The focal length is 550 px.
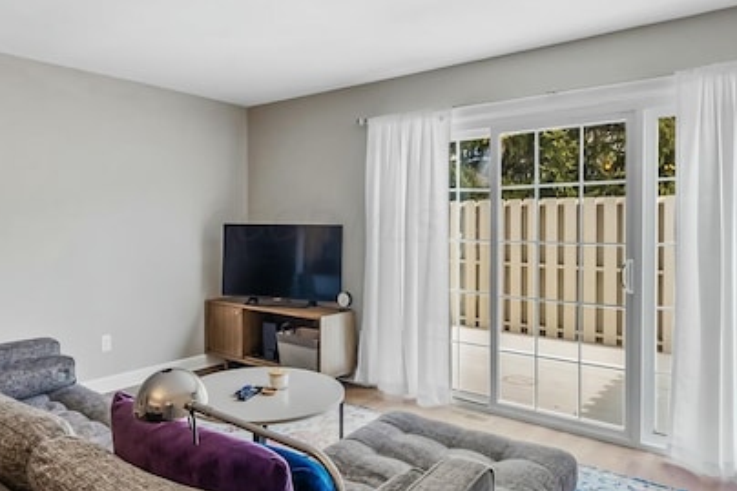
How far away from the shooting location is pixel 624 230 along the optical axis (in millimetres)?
3386

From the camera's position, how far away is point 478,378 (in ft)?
13.5

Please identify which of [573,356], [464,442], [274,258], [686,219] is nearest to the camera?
[464,442]

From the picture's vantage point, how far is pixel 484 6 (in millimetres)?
2857

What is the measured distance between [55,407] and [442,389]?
245 cm

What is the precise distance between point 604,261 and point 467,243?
914mm

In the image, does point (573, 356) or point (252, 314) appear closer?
point (573, 356)

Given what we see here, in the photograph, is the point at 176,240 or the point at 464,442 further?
the point at 176,240

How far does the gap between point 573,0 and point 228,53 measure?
2058 mm

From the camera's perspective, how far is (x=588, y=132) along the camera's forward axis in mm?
3509

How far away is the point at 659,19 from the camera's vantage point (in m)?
3.11

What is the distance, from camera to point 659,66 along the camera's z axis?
3.19m

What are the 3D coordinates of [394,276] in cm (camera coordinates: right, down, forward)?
(18, 22, 413)

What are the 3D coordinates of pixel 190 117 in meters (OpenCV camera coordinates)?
(-1.54, -1.11, 4.62)

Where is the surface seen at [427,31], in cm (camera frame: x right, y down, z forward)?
(34, -125, 321)

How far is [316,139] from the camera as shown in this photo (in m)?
4.69

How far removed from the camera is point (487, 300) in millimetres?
3954

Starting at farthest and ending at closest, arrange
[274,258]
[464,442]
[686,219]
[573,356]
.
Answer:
[274,258]
[573,356]
[686,219]
[464,442]

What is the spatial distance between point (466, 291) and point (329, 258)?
1086mm

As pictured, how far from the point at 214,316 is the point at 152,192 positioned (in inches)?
47.1

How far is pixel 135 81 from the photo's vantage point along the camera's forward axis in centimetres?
416

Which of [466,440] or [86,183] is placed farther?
[86,183]

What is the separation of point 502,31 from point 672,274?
171 centimetres
